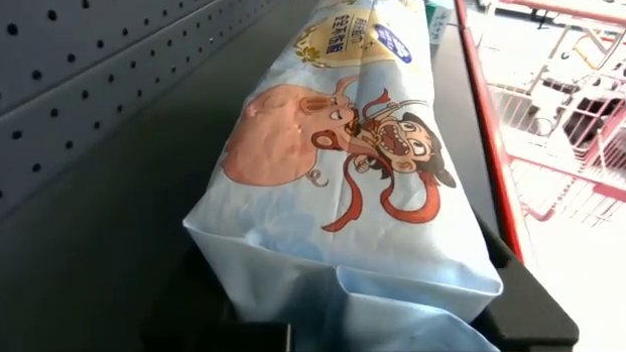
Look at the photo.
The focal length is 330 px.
Checking pixel (82, 257) against pixel (272, 246), the one with less depth is pixel (272, 246).
Of pixel (255, 231) and pixel (17, 20), the one sitting further away is pixel (17, 20).
In this image, the depth of pixel (354, 316) is roughly 65 millimeters.
From the look of it, pixel (449, 190) is 72 millimeters from the camera.
In camera coordinates, pixel (390, 237) has a depth of 66 millimeters.
Measured point to point, pixel (255, 231) and pixel (272, 246) are 5 millimeters apart.
The real-world distance between pixel (390, 237) and pixel (354, 316) is approximately 17 millimeters.
